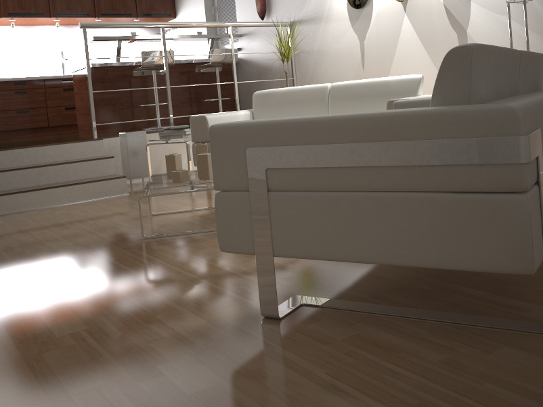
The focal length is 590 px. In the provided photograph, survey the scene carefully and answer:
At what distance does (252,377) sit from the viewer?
1432 mm

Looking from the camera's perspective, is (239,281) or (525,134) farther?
(239,281)

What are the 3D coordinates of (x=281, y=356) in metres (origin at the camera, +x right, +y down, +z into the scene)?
(0.03, 0.37, 1.53)

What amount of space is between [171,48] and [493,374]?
8.42 meters

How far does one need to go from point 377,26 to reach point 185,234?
3178mm

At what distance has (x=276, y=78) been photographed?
6.77 metres

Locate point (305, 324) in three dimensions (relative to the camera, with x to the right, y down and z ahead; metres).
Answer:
(0.09, 0.33, 1.73)

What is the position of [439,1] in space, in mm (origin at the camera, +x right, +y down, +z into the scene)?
(1362, -1637, 4649)

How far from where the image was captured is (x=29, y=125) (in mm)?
7754

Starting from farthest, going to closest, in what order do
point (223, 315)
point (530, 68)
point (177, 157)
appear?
1. point (177, 157)
2. point (530, 68)
3. point (223, 315)

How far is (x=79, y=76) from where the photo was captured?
6.72 m

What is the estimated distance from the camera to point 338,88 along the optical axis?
14.9ft

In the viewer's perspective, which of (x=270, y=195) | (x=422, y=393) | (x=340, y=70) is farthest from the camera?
(x=340, y=70)

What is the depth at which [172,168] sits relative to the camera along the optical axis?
130 inches

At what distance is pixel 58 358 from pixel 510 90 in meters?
1.63

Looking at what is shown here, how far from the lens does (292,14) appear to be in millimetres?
6306

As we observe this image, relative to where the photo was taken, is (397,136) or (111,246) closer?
(397,136)

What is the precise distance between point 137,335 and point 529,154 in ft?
3.79

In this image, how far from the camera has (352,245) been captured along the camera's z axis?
1594 millimetres

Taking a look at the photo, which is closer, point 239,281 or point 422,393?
point 422,393

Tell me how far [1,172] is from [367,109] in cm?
278

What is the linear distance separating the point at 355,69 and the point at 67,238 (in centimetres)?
340

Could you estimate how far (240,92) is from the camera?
24.6ft
